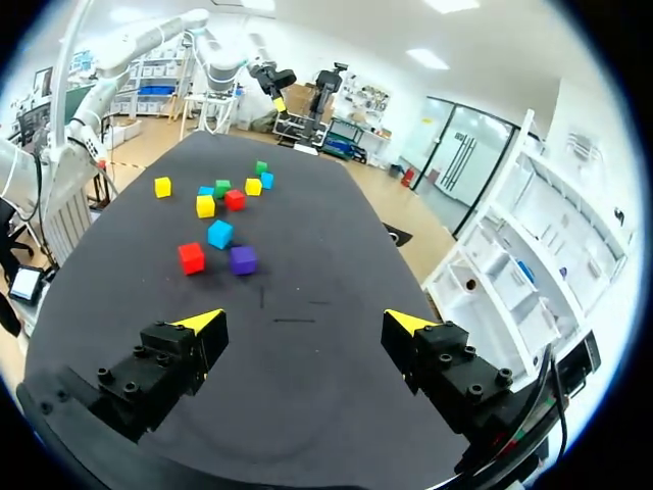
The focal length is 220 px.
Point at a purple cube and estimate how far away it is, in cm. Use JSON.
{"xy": [243, 257], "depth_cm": 29.0}
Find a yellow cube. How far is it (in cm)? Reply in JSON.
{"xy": [161, 184], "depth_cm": 35.2}
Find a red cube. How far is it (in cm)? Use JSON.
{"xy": [191, 255], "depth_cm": 25.6}
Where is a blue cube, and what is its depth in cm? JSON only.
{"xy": [220, 232], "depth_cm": 31.5}
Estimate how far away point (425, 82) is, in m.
3.43
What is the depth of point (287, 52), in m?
2.90
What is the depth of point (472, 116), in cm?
269.8
